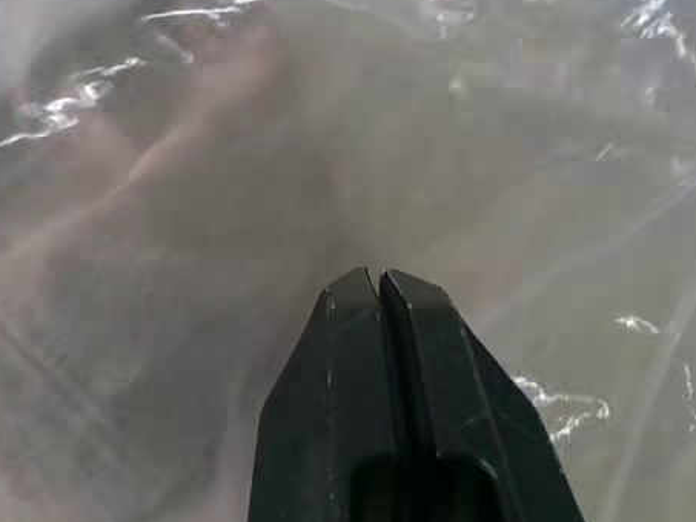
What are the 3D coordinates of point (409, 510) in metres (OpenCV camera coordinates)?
(0.007, 0.028, 0.068)

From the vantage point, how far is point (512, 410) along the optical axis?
6.8cm

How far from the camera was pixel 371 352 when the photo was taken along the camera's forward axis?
74mm

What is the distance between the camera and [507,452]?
0.208 feet

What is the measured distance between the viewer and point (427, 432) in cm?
6.5

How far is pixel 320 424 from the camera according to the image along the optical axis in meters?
0.065

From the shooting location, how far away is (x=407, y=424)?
69mm

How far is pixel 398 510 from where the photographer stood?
0.220 ft

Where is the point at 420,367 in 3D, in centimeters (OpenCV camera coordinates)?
(0.8, 1.3, 7.1)

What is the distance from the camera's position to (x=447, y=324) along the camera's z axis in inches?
3.08

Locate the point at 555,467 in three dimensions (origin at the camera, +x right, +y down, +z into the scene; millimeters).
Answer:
(21, 22, 63)

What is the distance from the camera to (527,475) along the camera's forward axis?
6.2cm
